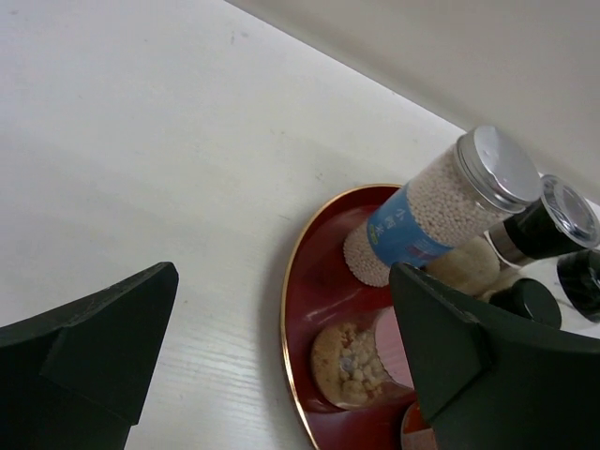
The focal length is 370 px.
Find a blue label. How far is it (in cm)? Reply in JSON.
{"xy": [397, 238], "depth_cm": 26.8}
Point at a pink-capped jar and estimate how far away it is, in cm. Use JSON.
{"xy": [359, 365], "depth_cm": 23.2}
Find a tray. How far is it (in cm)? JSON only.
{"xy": [322, 291], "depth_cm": 30.3}
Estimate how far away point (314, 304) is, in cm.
29.4
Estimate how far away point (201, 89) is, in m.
0.354
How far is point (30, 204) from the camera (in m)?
0.242
